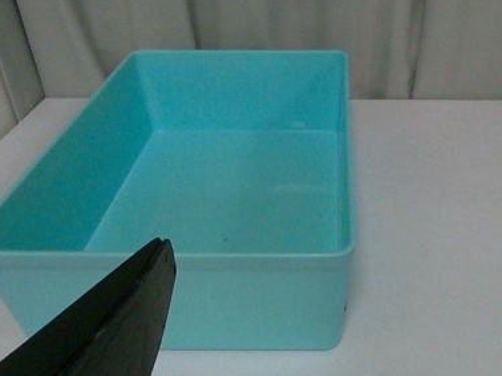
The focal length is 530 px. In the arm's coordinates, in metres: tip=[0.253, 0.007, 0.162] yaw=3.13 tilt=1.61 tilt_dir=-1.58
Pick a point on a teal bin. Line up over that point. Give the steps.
Teal bin: pixel (246, 302)
Going straight down, the gripper lands: below the picture
Offset right in the picture ≈ -0.059 m
Offset up in the picture ≈ 0.163 m
Picture right, in the arm's axes = (cos(yaw), sin(yaw)) = (cos(3.13), sin(3.13)) = (-1.000, 0.012)
Picture up, in the arm's axes = (-sin(yaw), cos(yaw)) = (-0.012, -1.000)
Move = offset right · picture right + offset up · picture up = -0.059 · (-1.000, 0.012) + 0.163 · (-0.012, -1.000) = (0.057, -0.164) m
Target = tip + move = (0.253, 0.007) + (0.057, -0.164) = (0.310, -0.157) m
Length of the move = √(0.057² + (-0.164)²) = 0.174 m
Lined up before moving (within 0.02 m)? 0.174 ≥ 0.02, so no
